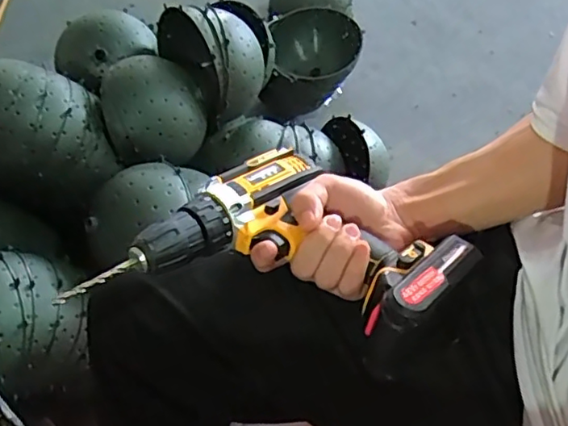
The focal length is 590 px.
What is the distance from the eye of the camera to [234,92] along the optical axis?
3.418 feet

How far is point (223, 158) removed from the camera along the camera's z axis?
109.2cm

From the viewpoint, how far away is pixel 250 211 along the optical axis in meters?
0.460

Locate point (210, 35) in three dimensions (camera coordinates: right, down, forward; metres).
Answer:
(-0.126, -0.303, 1.009)

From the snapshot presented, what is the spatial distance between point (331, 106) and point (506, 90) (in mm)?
454

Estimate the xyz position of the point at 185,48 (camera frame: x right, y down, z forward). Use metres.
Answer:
(-0.195, -0.324, 1.164)

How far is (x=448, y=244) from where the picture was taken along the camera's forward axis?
1.438 ft

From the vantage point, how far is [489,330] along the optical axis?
0.451m

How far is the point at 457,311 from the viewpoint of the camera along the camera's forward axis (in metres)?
0.457

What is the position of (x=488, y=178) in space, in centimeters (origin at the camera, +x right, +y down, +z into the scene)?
(17.1, -2.9, 49.4)

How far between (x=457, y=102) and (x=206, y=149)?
0.711 m

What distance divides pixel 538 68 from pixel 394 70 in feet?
1.177

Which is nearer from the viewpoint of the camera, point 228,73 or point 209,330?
point 209,330

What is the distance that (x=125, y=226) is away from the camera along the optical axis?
0.848m

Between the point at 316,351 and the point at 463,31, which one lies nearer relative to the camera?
the point at 316,351

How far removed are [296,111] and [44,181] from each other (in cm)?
57.6

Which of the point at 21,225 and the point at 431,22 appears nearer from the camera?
the point at 21,225

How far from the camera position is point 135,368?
1.775 feet

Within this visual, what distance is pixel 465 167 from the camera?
1.654ft

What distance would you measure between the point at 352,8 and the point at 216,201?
1.272 meters

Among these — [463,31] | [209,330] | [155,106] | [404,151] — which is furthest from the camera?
[463,31]

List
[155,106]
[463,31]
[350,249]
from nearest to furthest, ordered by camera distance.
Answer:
[350,249] < [155,106] < [463,31]

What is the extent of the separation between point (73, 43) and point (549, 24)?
3.895ft
